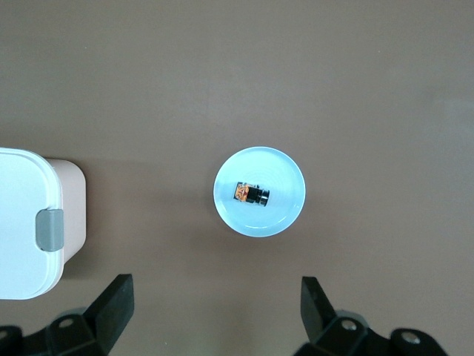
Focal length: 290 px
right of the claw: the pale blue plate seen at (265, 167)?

Yes.

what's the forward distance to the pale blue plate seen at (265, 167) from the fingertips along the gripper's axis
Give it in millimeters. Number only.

422

